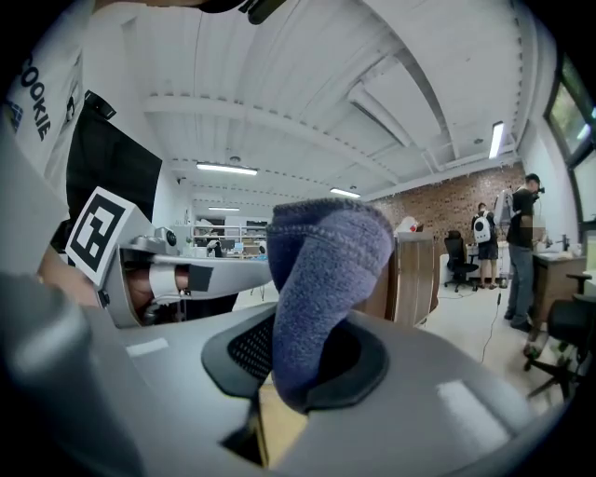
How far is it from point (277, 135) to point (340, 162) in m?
1.575

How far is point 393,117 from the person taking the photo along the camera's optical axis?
133.5 cm

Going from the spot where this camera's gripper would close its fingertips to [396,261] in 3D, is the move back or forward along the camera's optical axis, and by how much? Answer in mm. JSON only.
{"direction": "forward", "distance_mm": 783}

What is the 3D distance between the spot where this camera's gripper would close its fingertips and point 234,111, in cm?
224.4

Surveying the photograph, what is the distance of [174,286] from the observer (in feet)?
0.263

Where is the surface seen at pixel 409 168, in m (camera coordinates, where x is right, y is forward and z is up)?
(2.804, 2.850, 1.668)

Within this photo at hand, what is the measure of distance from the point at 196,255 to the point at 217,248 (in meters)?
1.406

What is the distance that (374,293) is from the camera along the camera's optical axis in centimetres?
83.8

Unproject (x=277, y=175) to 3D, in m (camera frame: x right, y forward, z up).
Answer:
(-0.569, 3.485, 1.511)

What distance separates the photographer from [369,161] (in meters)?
2.739

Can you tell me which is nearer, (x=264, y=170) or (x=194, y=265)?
(x=194, y=265)

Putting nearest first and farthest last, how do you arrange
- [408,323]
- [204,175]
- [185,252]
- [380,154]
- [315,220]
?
[315,220] < [408,323] < [185,252] < [380,154] < [204,175]

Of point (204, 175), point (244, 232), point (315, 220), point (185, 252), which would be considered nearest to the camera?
point (315, 220)

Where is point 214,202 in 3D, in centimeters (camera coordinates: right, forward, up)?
(-312.4, 462.0, 112.6)

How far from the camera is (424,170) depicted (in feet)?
9.230

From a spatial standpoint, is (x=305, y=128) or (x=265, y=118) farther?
(x=305, y=128)

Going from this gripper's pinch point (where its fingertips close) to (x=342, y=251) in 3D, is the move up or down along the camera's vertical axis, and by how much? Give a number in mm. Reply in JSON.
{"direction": "up", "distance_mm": 45}

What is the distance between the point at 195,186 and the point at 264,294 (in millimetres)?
3723

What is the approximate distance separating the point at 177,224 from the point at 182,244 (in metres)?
0.502

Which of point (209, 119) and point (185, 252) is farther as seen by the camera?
point (185, 252)

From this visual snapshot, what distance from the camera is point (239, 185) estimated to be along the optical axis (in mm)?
3913

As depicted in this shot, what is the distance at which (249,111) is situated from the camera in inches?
57.48

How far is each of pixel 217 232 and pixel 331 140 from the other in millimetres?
4653

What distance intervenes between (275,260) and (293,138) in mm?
2702

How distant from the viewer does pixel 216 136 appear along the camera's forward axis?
1.888 meters

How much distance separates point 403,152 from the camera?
2.319 meters

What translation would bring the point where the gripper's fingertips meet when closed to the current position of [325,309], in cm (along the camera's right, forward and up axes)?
(1.9, -4.9, 1.8)
